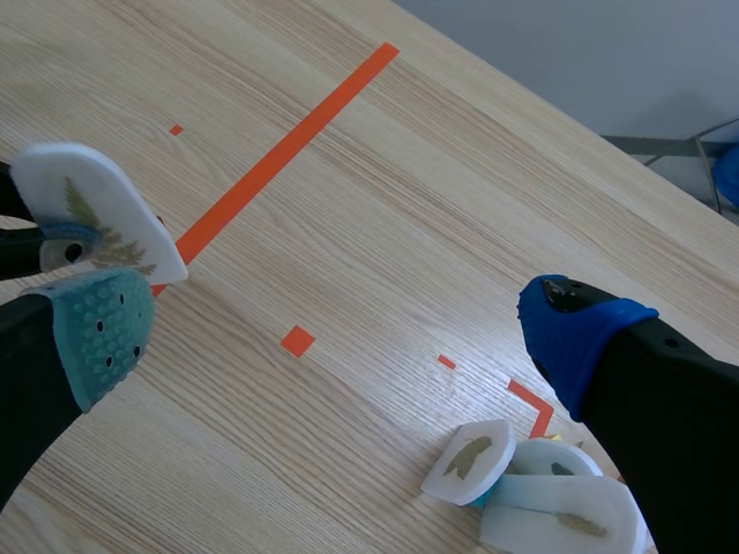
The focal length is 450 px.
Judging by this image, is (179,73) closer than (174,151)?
No

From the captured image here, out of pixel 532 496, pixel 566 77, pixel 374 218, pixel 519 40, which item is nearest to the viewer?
pixel 532 496

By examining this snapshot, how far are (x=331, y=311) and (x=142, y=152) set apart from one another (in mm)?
211

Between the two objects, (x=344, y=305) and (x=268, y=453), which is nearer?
(x=268, y=453)

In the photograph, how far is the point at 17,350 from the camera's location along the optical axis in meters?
0.08

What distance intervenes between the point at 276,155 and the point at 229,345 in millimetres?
178

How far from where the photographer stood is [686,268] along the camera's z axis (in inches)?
18.77

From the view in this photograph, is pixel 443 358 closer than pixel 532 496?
No

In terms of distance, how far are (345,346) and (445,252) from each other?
0.13 m

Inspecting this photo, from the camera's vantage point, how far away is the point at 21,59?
388 mm

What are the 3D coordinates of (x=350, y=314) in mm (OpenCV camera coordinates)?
(-21, 32, 370)

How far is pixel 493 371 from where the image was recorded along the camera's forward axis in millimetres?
381

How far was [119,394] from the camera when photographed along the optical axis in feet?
1.01

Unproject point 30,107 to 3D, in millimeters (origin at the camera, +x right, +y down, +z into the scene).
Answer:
(-290, -140, 373)

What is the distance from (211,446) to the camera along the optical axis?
0.31 m

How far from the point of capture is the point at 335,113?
444 millimetres

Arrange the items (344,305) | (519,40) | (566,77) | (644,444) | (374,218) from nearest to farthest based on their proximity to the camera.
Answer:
1. (644,444)
2. (344,305)
3. (374,218)
4. (519,40)
5. (566,77)

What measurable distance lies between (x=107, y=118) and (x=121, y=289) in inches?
14.38

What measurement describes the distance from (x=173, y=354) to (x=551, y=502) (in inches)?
10.57

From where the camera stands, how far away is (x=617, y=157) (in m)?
0.52

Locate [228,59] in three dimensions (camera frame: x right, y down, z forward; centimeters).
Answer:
(-14.6, -21.1, 43.9)

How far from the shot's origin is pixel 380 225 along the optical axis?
1.340ft
